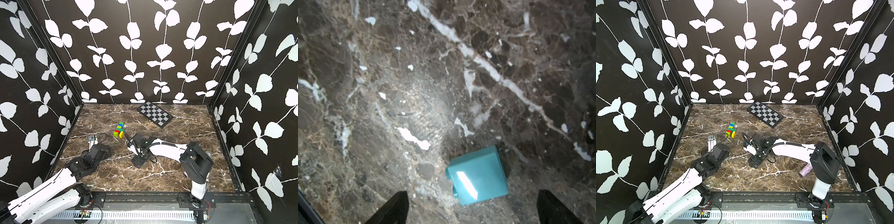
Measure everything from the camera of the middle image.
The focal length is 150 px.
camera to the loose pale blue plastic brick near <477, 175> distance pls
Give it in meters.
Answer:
The depth is 0.110 meters.
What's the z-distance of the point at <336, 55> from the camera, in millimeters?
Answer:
The point at <336, 55> sits about 144 millimeters away.
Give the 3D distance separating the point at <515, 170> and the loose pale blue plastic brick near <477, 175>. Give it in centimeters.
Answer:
Best guess: 3.5 centimeters.
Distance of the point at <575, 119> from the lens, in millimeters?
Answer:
Somewhere near 101 millimeters.
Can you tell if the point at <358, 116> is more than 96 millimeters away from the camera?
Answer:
Yes.
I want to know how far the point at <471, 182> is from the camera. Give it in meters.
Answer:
Its depth is about 0.112 meters.
